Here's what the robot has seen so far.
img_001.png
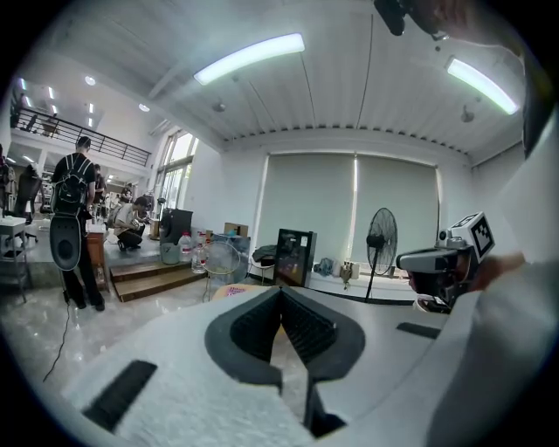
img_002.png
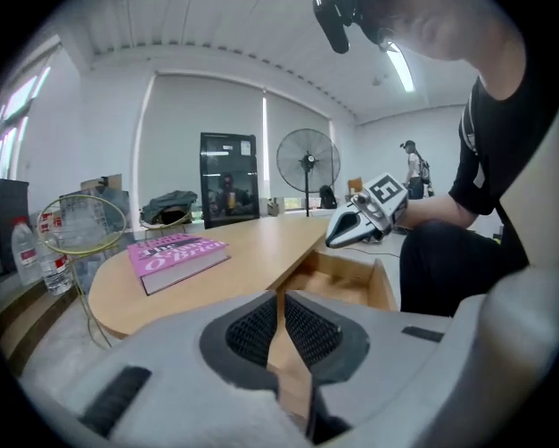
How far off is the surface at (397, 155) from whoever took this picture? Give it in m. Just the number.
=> 2.41
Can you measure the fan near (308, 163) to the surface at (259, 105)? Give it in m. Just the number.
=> 1.42
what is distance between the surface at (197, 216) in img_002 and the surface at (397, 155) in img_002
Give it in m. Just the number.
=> 4.23
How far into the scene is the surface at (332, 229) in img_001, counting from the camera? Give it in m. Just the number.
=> 2.22
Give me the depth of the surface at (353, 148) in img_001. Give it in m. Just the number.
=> 2.04
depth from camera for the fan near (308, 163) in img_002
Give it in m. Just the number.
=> 1.53
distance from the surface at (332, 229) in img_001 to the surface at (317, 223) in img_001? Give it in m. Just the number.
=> 0.28
